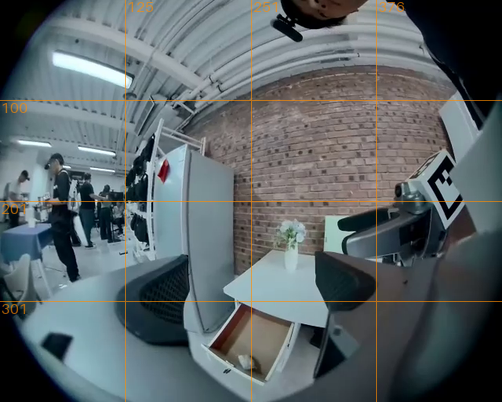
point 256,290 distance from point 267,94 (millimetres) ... 1666
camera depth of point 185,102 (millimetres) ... 1220
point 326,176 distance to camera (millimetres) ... 775
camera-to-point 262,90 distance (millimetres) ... 1064
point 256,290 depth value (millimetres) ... 465
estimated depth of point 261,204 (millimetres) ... 1033
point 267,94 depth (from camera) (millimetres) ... 1029
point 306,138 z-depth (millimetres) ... 846
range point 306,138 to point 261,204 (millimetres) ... 680
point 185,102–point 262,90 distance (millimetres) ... 1033
